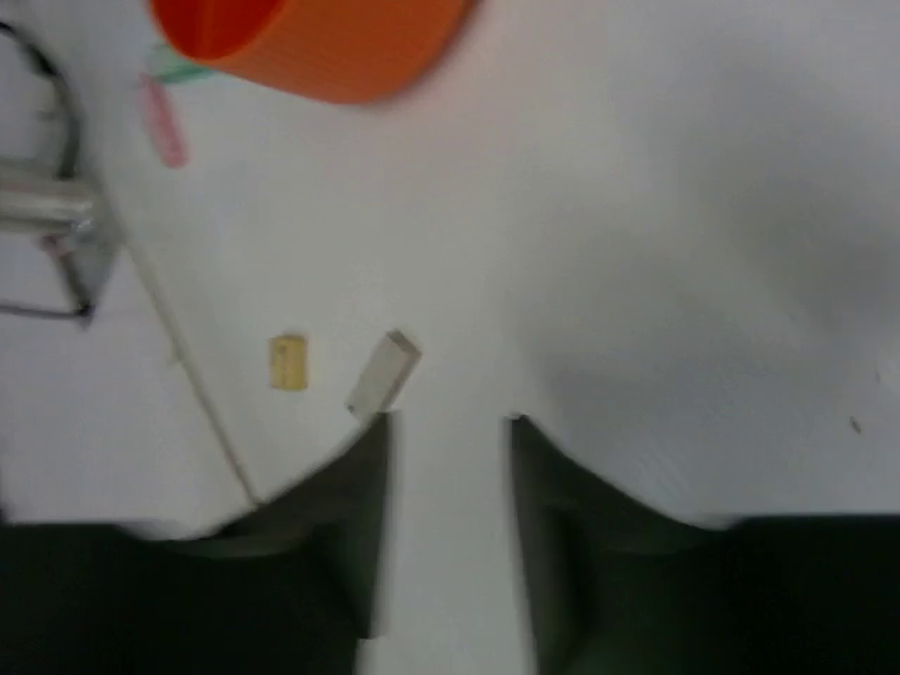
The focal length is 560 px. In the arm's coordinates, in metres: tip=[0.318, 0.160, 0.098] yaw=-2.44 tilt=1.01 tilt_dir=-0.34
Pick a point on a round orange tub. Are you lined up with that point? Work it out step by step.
Round orange tub: at (329, 49)
Where the gripper would land if lowered vertically: (610, 388)
Gap right in the picture: about -0.088 m
Gap up in the picture: about 0.138 m
Picture right, in the arm's axes = (cos(yaw), sin(yaw)) = (cos(-2.44), sin(-2.44)) = (-0.764, -0.645)
Picture up, in the arm's axes = (-sin(yaw), cos(yaw)) = (0.645, -0.764)
Move = gap right * picture right + gap up * picture up = -0.088 * (-0.764, -0.645) + 0.138 * (0.645, -0.764) = (0.156, -0.049) m
Target = tip + move = (0.318, 0.160) + (0.156, -0.049) = (0.474, 0.111) m
Distance to move = sqrt(0.156^2 + (-0.049)^2) = 0.164 m
Lined up (within 0.02 m)? 0.164 >= 0.02, so no
